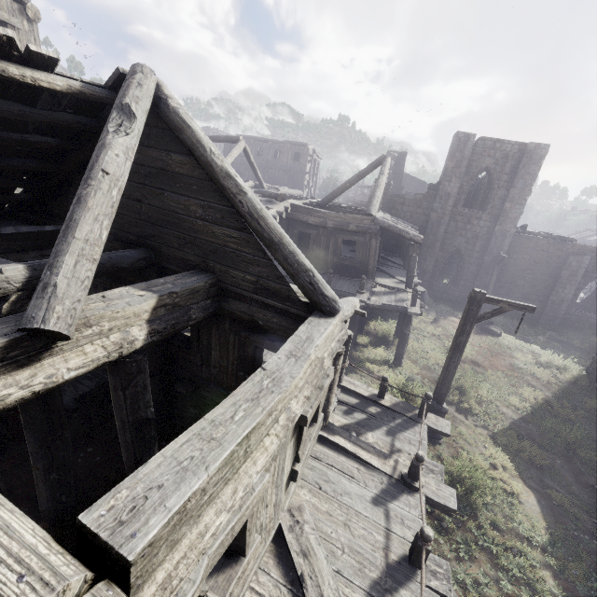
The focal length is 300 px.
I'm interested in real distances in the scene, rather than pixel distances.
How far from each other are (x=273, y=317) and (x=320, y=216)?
34.8ft

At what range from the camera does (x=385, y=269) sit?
57.6ft

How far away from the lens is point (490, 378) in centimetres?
1373

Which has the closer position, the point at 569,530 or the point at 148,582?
the point at 148,582

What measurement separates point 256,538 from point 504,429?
36.6ft

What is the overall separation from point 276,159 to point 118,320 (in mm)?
34509

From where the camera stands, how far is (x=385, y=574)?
14.5ft

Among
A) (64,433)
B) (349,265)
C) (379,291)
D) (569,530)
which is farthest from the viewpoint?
(349,265)

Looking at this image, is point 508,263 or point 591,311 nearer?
point 508,263

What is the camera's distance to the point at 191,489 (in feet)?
6.32

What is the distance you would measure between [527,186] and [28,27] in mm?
27146

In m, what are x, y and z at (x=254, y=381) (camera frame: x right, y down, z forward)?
(-0.47, 0.87, 3.15)

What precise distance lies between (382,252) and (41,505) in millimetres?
22227

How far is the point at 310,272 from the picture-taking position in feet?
16.3

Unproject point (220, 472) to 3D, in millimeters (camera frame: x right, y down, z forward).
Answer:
(-581, 1298, 2227)

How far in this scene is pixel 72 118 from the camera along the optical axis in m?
5.33

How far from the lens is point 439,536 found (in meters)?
6.48

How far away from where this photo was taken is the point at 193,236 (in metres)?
5.80

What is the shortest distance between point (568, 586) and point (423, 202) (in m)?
22.2

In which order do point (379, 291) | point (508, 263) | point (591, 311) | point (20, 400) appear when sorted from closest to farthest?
point (20, 400) < point (379, 291) < point (508, 263) < point (591, 311)

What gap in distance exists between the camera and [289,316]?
18.1 ft

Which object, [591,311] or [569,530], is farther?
[591,311]

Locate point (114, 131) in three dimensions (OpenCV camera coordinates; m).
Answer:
(-2.62, -2.37, 4.25)
